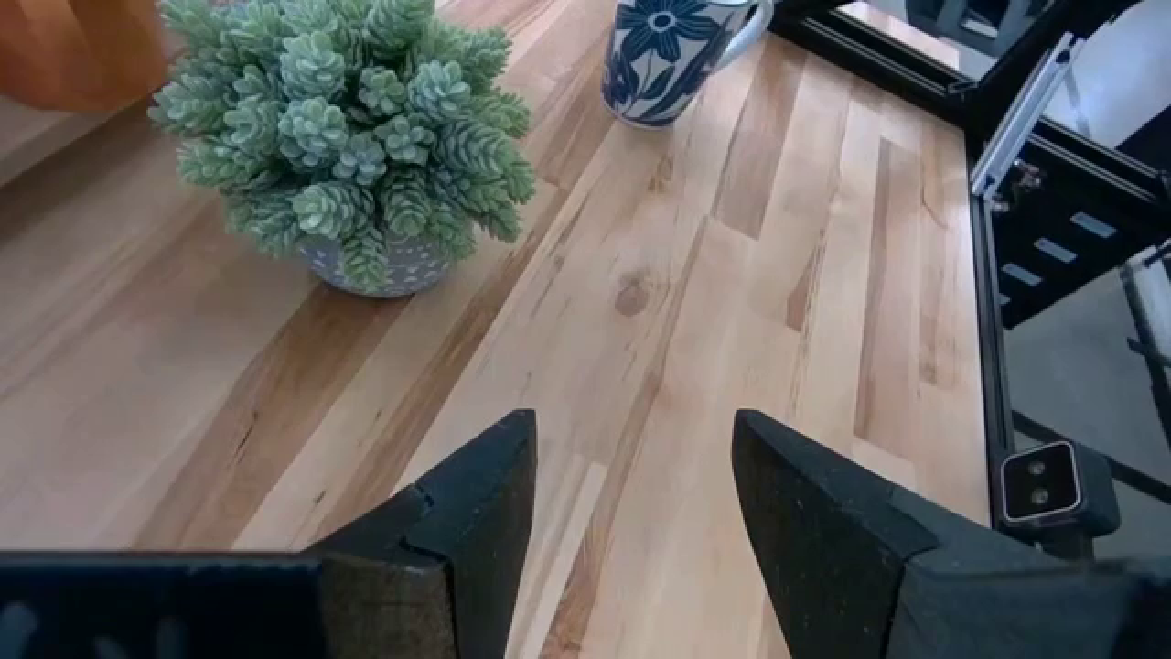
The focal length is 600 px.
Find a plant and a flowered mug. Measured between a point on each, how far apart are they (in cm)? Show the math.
Plant: at (339, 112), depth: about 19.9 cm
Flowered mug: at (677, 37), depth: about 38.6 cm
Offset across the image: about 18.6 cm
Depth offset = 38.6 - 19.9 = 18.7 cm
Straight-line distance = sqrt(offset across the image^2 + depth offset^2) = sqrt(18.6^2 + 18.7^2) = 26.4 cm
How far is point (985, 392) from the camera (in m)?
0.410
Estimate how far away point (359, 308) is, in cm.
30.5
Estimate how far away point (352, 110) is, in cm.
22.8
